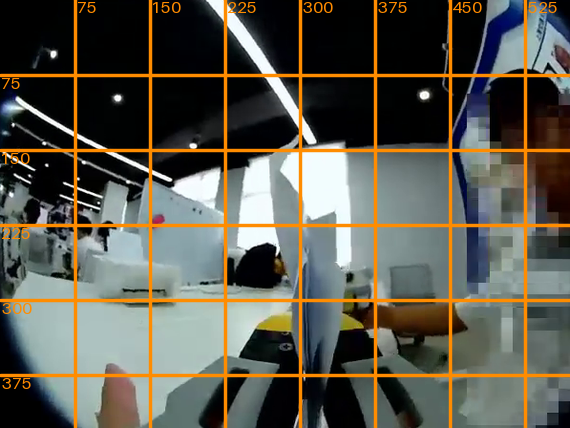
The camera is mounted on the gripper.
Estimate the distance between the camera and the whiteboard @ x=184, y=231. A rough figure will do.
128 centimetres
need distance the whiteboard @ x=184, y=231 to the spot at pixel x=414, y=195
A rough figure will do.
261 centimetres
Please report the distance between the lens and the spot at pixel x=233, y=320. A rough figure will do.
59 centimetres
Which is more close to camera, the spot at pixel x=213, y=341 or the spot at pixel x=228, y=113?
the spot at pixel x=213, y=341
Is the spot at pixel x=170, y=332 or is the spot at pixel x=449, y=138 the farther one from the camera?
the spot at pixel x=449, y=138
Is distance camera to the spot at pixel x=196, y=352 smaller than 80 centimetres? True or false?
true
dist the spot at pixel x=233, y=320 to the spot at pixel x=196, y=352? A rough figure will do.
28 centimetres
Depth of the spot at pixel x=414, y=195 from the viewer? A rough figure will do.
225 centimetres
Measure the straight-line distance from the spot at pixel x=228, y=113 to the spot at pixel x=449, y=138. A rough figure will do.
336 centimetres
